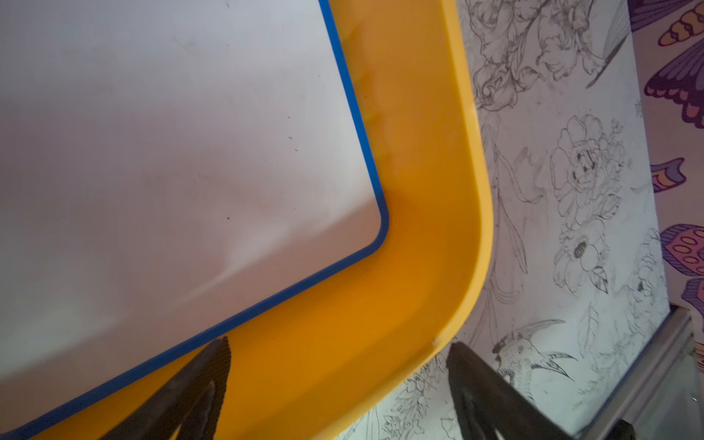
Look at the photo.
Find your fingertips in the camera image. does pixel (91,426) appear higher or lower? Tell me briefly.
In the camera image, pixel (91,426) appears lower than the fingertips.
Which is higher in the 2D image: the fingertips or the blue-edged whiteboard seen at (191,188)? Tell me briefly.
In the 2D image, the blue-edged whiteboard seen at (191,188) appears higher than the fingertips.
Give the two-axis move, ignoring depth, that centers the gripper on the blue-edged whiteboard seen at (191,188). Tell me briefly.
Roughly 7.6 cm to the left and 4.2 cm up.
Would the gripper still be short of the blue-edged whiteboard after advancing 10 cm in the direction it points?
No
